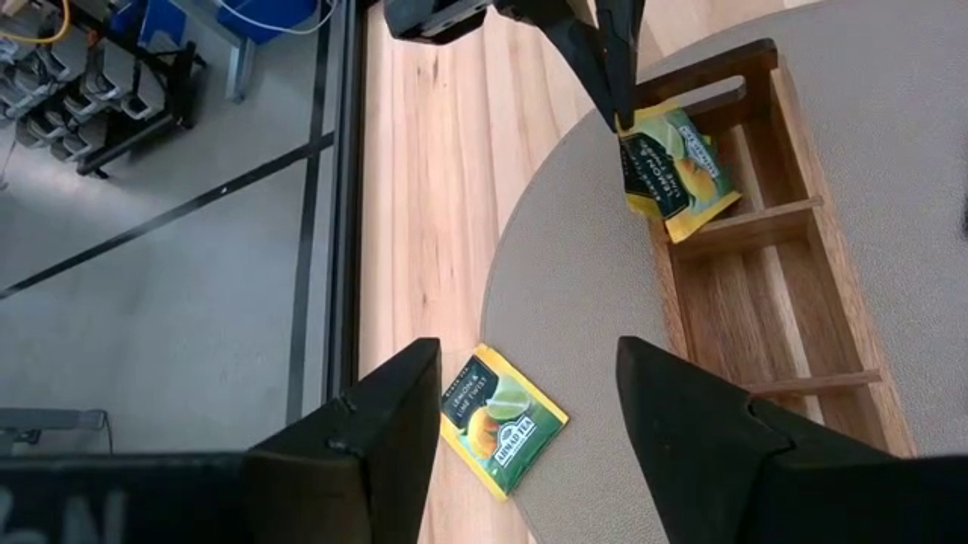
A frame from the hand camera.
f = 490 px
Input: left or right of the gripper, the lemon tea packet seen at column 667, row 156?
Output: right
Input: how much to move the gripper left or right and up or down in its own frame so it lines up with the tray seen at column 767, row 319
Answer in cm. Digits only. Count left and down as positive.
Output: [-13.1, 4.9]
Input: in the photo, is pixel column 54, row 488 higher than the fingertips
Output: No.
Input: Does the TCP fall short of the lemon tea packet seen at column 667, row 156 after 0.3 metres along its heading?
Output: No.
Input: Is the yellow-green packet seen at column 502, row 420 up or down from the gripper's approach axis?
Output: down
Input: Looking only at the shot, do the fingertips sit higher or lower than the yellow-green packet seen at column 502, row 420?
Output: Higher.
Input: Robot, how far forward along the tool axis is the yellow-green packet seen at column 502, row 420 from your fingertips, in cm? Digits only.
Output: 15.7
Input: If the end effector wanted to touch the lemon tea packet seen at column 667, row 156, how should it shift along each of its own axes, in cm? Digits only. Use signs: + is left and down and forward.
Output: [-7.8, -2.9, 15.0]
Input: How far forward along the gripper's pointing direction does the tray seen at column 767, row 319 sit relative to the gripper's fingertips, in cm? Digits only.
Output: 12.9
